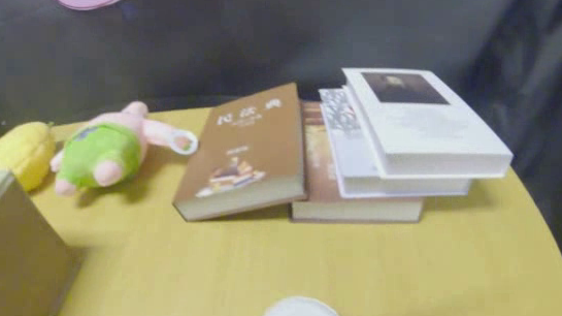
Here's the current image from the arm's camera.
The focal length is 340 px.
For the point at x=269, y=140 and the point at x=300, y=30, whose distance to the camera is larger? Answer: point at x=300, y=30
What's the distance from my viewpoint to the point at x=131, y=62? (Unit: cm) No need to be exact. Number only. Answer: 75
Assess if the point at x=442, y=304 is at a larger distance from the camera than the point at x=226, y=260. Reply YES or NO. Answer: NO
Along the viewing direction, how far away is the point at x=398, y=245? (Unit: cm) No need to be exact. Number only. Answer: 36
